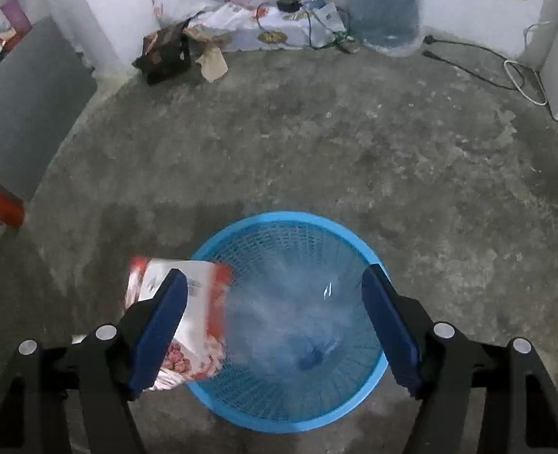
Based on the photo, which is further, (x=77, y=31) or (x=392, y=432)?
(x=77, y=31)

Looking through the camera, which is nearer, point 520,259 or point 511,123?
point 520,259

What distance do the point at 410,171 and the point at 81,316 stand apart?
822 mm

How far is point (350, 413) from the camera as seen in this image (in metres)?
0.44

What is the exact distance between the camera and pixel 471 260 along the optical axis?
0.50 meters

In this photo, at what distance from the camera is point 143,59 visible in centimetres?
78.2

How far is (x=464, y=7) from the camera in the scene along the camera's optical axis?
64.8 cm

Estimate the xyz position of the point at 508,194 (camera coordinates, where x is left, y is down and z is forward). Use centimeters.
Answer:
(-52.7, -5.8, 53.0)

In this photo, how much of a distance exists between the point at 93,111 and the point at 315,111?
81.2 cm

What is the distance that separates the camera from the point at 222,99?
2.543ft

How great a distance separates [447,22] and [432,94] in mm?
401

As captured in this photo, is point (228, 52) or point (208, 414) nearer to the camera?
point (208, 414)

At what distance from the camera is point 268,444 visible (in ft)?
1.41

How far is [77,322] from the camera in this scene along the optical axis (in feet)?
1.85

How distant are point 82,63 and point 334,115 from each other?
972 millimetres

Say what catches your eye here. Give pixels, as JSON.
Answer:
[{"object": "dark grey board", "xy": [20, 110]}, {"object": "bag", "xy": [198, 328]}, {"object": "round blue mesh basket", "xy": [223, 246]}, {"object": "clear plastic bottle", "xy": [295, 323]}, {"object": "red can", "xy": [0, 207]}]

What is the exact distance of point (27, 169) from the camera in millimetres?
726

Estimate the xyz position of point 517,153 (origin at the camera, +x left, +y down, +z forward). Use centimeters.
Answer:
(-61.4, -16.9, 56.4)
